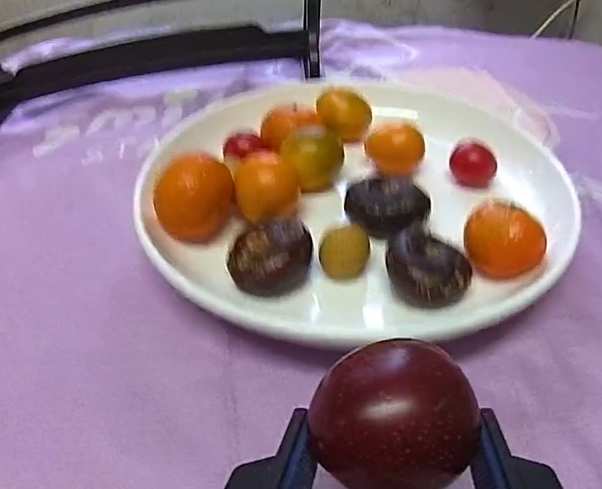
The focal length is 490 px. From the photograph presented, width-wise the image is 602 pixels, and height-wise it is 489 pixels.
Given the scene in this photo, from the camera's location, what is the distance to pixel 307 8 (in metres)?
0.389

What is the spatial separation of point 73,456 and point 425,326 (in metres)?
0.160

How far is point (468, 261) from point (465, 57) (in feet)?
1.061

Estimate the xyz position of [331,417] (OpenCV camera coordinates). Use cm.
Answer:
(0.6, 3.6, 9.8)

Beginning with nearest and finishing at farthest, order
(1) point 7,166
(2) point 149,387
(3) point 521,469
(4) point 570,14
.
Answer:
(3) point 521,469
(2) point 149,387
(1) point 7,166
(4) point 570,14

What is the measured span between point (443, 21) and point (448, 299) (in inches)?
39.01

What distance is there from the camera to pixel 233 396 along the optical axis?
202 millimetres

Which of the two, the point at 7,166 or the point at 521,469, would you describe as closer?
the point at 521,469

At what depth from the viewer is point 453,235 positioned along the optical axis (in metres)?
0.267

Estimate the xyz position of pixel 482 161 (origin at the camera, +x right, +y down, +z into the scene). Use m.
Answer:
(0.112, -0.054, 0.288)

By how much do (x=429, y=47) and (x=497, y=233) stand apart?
33.8cm

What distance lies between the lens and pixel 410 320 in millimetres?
221

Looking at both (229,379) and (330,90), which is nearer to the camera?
(229,379)

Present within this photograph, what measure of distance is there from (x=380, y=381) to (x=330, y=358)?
0.389 feet

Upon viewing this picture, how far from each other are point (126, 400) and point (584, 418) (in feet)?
0.679

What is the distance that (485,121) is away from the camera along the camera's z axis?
0.328 m

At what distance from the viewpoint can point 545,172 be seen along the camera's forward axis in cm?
28.0

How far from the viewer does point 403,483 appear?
93 millimetres

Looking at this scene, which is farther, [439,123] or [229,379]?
[439,123]

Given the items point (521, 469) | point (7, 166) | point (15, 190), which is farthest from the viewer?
point (7, 166)

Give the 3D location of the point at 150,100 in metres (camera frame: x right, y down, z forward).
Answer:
(-0.142, -0.133, 0.424)

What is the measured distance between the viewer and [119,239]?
28.3 centimetres

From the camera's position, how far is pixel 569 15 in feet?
3.097
